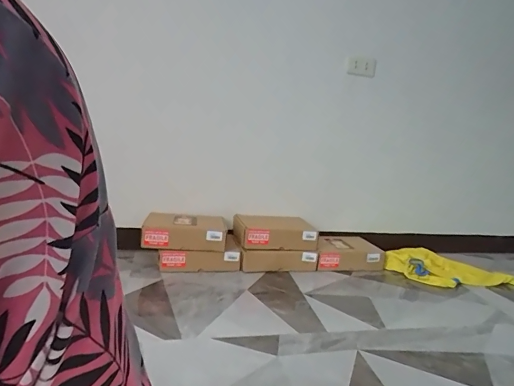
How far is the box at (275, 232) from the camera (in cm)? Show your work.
Endpoints: (233, 230), (318, 235)
Real size ≈ 30.2 cm
Apparent size = √((318 - 233)² + (235 - 230)²) = 85 px
Focal length ≈ 370 px
Depth = focal length · real size / apparent size = 370 · 30.2 / 85 = 131.5 cm
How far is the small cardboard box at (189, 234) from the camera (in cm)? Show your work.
Endpoints: (141, 230), (226, 235)
Real size ≈ 28.1 cm
Apparent size = √((226 - 141)² + (235 - 230)²) = 85 px
Depth = focal length · real size / apparent size = 370 · 28.1 / 85 = 122.3 cm
